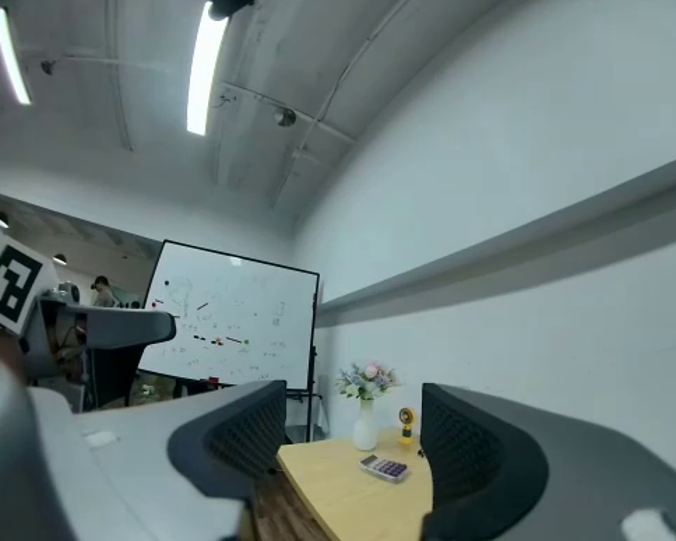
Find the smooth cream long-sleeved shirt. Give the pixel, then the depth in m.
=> not found
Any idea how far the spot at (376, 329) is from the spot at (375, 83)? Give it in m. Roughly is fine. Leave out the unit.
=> 1.8
